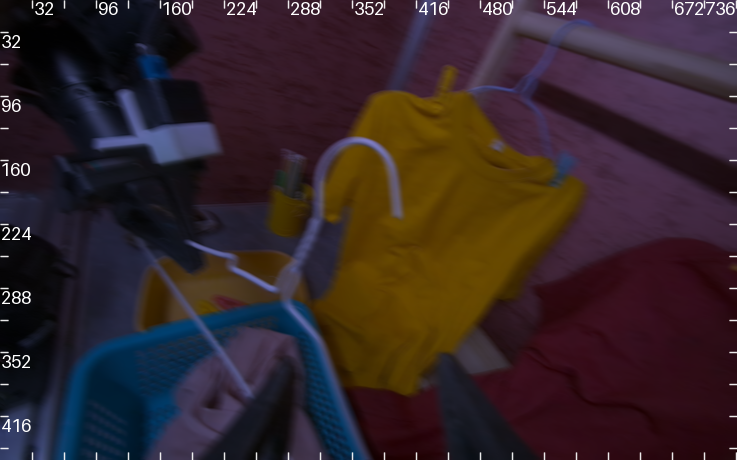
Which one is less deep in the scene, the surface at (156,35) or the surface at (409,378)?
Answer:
Should be the surface at (156,35).
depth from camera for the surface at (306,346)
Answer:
397 mm.
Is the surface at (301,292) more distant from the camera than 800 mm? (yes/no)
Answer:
no
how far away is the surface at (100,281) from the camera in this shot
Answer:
About 437 mm from the camera.
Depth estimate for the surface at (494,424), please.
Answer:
Somewhere near 66 mm.
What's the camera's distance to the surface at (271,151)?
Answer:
Somewhere near 724 mm.
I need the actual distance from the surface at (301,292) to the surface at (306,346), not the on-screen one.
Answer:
114 mm
